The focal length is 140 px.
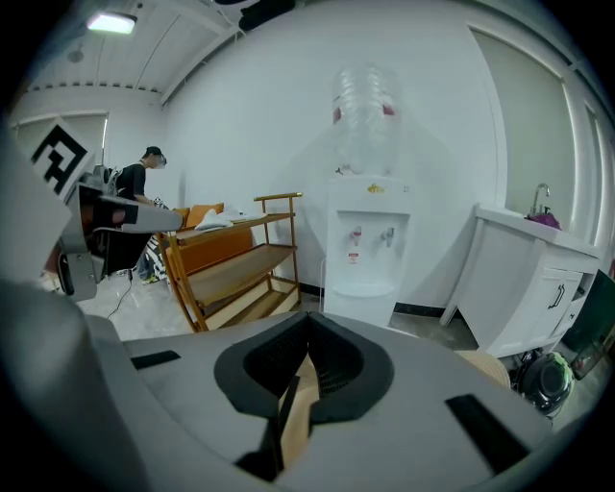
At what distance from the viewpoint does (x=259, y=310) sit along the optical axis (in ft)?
2.951

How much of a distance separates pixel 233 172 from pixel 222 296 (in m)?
1.074

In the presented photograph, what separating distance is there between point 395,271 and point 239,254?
840mm

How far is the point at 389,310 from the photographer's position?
53.7 cm

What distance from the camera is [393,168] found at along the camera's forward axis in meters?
0.452

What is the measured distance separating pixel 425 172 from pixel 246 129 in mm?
1279

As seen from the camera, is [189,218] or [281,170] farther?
[189,218]

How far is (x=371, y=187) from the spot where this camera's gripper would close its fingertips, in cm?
41.0

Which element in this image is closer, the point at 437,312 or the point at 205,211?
the point at 437,312

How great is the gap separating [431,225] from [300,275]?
0.954 meters

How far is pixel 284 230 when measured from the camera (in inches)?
42.06

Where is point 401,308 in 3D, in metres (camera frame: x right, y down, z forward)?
(0.651, 0.485, 0.884)

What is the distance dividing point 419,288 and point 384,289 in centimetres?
52.6

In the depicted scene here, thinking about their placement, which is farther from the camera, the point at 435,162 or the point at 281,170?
the point at 281,170

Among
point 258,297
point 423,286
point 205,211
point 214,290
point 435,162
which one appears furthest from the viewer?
point 205,211

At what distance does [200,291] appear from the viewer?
1.499 ft

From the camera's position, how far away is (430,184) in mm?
616

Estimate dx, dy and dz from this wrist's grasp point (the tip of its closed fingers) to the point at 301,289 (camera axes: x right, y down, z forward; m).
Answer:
(-0.064, 0.350, 1.063)

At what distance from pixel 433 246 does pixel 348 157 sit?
0.708 metres

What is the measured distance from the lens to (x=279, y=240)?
1120 millimetres

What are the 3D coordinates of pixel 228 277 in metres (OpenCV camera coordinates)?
(-0.366, 0.162, 0.592)

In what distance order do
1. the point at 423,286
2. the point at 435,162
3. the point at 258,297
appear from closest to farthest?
the point at 435,162, the point at 423,286, the point at 258,297

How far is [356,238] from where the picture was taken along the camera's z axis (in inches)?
17.50

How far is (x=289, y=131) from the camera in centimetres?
82.7

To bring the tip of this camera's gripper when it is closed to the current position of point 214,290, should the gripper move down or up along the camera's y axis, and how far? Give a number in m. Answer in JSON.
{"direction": "down", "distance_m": 0.132}

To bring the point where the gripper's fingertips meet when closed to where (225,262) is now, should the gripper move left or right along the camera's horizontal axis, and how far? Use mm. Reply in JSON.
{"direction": "left", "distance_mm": 465}

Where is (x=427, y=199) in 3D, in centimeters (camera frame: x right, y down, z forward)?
(63.1, -22.5, 64.4)
